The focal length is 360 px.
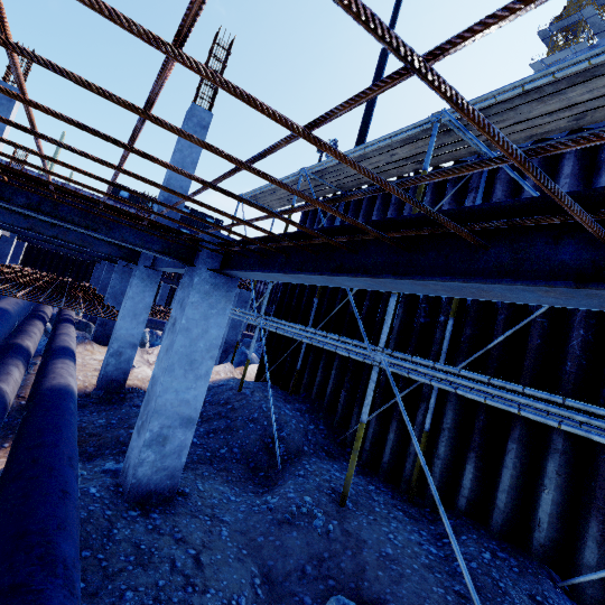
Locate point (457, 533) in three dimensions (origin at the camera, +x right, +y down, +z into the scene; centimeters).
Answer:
(209, 313, 522)

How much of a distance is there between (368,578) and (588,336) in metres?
4.06

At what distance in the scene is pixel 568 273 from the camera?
1.47m

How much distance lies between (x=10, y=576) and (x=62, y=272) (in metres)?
31.8

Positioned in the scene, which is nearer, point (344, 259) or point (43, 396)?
point (344, 259)

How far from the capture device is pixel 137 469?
4.41 meters

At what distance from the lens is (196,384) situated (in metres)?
4.72

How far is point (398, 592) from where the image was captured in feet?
13.1

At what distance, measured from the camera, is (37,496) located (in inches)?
114

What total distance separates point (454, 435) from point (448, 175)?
5.81 meters

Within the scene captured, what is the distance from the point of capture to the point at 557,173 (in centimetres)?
583

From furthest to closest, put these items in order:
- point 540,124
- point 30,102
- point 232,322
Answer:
point 232,322 > point 540,124 > point 30,102

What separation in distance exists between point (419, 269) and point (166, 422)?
12.6ft

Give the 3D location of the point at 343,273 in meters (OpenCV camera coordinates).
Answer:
(0.26, -0.19, 2.35)

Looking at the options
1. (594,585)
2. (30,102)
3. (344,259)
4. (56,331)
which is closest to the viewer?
(30,102)

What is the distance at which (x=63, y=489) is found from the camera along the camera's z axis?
3.14 meters

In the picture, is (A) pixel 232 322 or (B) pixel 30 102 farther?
(A) pixel 232 322

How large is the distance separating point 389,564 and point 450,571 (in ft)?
2.55

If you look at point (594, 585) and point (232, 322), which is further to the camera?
point (232, 322)

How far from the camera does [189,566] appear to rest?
3652 mm

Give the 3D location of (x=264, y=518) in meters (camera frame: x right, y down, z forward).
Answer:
(-0.51, 2.81, 4.87)

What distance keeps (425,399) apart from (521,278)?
5411 mm

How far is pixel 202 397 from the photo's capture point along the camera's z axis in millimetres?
4778
